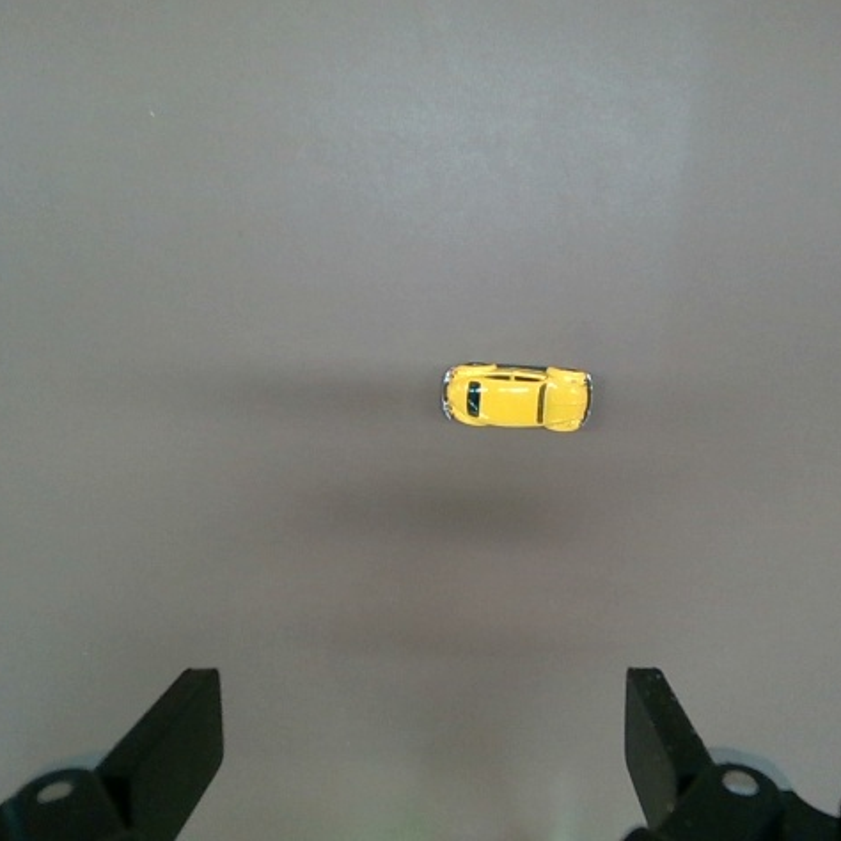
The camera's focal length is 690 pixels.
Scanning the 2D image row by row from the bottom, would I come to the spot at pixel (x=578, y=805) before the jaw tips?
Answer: Yes.
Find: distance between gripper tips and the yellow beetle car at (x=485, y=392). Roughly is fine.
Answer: I estimate 0.35 metres.
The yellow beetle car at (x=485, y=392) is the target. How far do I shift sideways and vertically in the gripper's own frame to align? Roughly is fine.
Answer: You'd move 0.02 metres right and 0.05 metres up.
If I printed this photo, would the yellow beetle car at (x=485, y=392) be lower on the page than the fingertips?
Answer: No.
